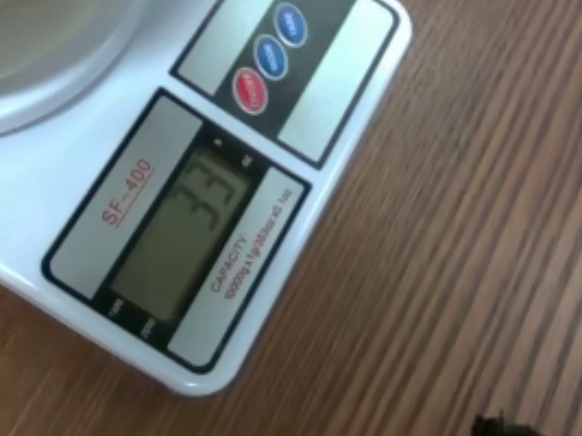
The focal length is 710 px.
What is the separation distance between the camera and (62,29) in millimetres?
156

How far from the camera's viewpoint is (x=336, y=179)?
0.748 ft

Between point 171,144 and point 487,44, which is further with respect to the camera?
point 487,44

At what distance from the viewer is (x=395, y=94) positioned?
261 millimetres

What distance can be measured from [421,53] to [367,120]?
0.162 feet

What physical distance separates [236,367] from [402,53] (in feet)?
0.394

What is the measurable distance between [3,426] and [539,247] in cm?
18.3

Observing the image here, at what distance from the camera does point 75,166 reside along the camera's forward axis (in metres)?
0.197

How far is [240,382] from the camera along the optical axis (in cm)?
21.5

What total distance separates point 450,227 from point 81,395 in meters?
0.133

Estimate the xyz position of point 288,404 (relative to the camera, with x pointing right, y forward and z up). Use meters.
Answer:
(-0.002, 0.218, -0.056)

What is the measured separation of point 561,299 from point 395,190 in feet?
0.212

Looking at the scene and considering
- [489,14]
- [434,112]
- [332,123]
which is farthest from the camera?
[489,14]

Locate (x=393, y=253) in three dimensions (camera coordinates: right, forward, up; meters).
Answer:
(0.032, 0.242, -0.012)

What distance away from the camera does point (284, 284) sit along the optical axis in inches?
8.99

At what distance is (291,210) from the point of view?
0.716 ft

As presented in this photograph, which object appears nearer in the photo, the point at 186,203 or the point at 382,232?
the point at 186,203

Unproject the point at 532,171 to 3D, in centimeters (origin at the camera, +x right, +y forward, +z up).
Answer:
(8.3, 26.7, 1.7)

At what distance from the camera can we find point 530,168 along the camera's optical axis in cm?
26.7

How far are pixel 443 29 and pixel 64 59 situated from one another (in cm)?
15.2

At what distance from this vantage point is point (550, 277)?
25.5 centimetres

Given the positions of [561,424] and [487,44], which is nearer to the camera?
[561,424]

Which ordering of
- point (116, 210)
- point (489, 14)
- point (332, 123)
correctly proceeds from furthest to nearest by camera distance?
point (489, 14), point (332, 123), point (116, 210)
